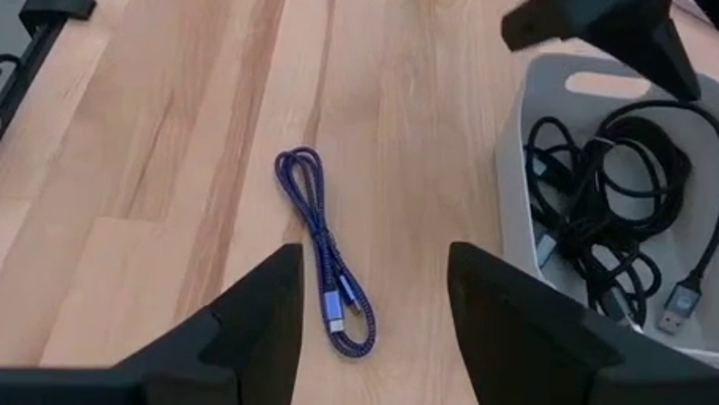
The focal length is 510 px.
I need to know if the surface at (432, 246) is closer than 20 centimeters to the camera. (Y/N)
=> N
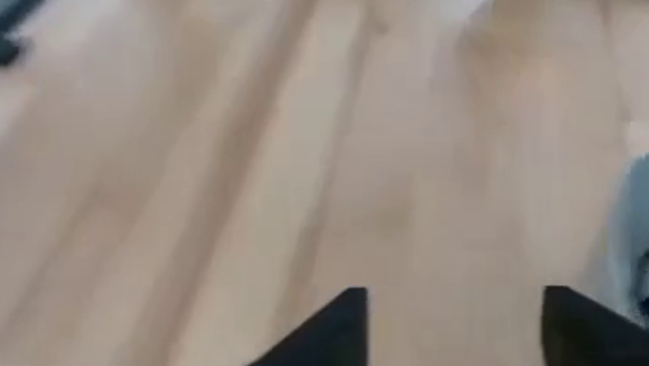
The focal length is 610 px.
I need to know if the surface at (187, 202) is closer than 80 centimeters to the camera. (Y/N)
=> Y
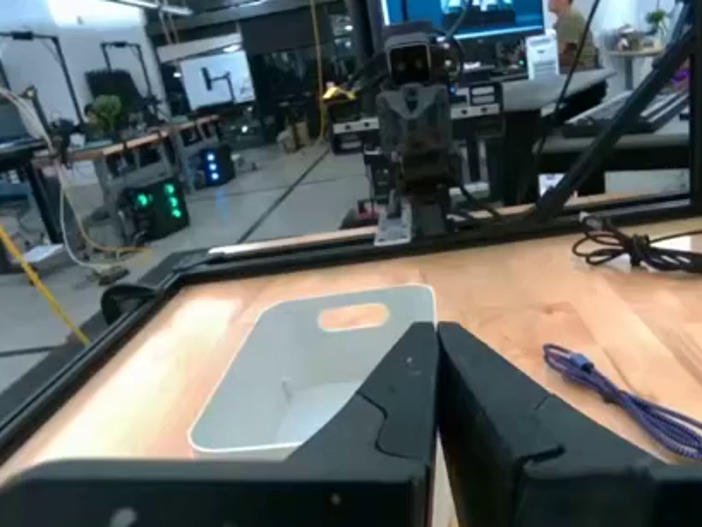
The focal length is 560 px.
I need to know if the surface at (47, 388) is closer than 90 centimeters to the camera. (Y/N)
=> Y
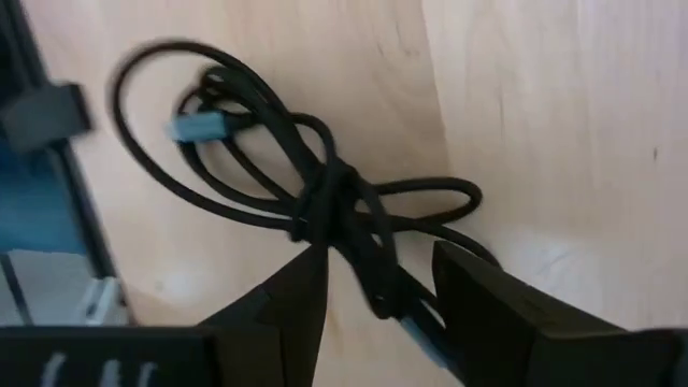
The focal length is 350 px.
I need to know if the surface at (159, 169) is closer than 8.2 centimeters to the camera. (Y/N)
=> N
